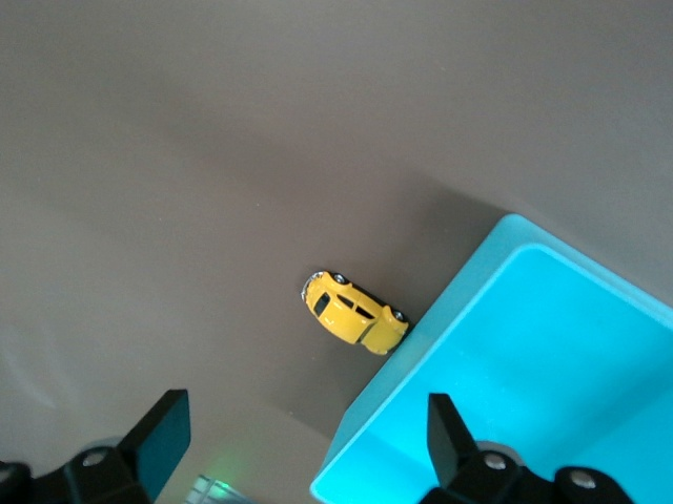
> I'm checking: pixel (87, 417) further than 100 centimeters from the camera?
[A] No
[B] Yes
A
> How far into the scene is pixel (600, 46), counting from the camera?
[A] 52.7 centimeters
[B] 28.8 centimeters
B
> How far into the scene is the car located at (355, 312), counting from the camera?
[A] 38.3 centimeters
[B] 64.9 centimeters
[C] 22.5 centimeters
A
> Pixel (87, 417) to the car located at (355, 312), how far?
[A] 48.8 centimeters
[B] 71.1 centimeters
A
